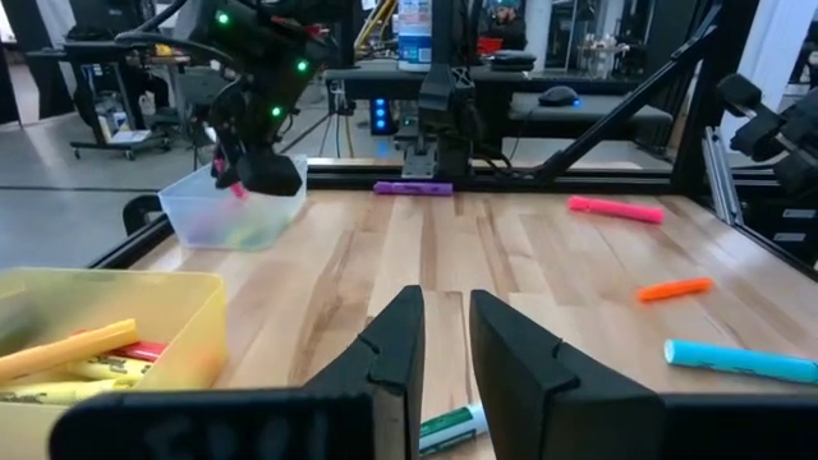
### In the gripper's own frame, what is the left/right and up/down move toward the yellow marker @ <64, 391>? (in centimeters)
Go 24.2 cm left and 13.6 cm down.

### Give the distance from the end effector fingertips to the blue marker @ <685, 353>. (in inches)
I'd put it at 11.2 in.

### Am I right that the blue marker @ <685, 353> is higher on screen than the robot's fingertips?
No.

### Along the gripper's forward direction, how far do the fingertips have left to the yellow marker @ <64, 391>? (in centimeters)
Close to 12.3 cm.

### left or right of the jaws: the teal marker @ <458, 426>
Looks like right.

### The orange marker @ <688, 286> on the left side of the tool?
No.

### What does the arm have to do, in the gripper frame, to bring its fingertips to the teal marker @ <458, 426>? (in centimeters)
It's 1.7 cm right, 14.2 cm down and 10.1 cm forward in the gripper's frame.

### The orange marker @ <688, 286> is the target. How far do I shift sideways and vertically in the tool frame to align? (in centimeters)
It's 25.5 cm right and 12.8 cm down.

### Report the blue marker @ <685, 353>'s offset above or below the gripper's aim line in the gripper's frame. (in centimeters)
The gripper should go 13.4 cm down.

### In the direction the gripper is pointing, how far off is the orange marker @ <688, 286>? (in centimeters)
26.0 cm or so.

